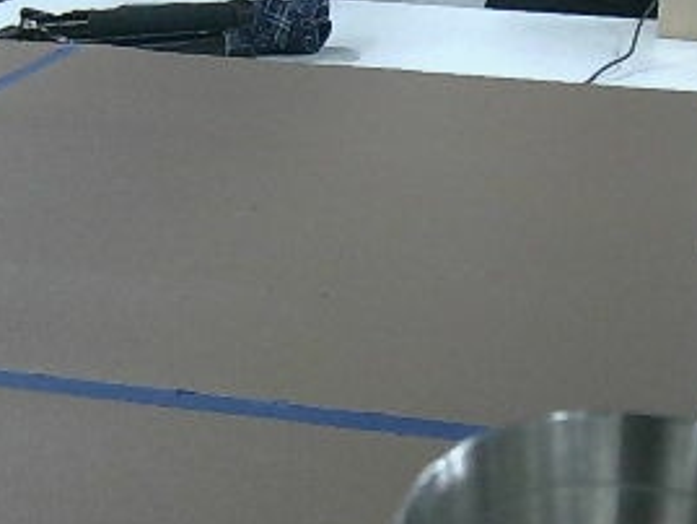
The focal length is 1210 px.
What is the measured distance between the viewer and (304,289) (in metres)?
0.454

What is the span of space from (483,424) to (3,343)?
6.55 inches

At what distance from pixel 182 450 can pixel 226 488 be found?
0.086ft

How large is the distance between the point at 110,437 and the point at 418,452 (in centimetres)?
9.0

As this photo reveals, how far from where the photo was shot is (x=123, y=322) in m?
0.430

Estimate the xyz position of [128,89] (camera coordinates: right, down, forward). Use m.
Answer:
(-0.123, -0.097, 0.706)

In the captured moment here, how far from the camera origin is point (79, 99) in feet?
2.245

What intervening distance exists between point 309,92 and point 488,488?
581 millimetres

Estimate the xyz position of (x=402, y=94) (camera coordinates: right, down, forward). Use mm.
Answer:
(32, -95, 694)

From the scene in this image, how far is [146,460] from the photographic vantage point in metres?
0.348

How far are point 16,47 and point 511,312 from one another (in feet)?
1.539

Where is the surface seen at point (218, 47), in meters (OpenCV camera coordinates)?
(-0.113, -0.188, 1.099)

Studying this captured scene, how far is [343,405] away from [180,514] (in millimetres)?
69

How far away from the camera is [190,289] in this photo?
1.497 ft

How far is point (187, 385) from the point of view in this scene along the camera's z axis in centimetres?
38.7

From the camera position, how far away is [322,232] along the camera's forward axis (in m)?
0.505

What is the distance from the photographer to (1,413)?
37.6cm

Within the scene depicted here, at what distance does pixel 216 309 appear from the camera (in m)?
0.439
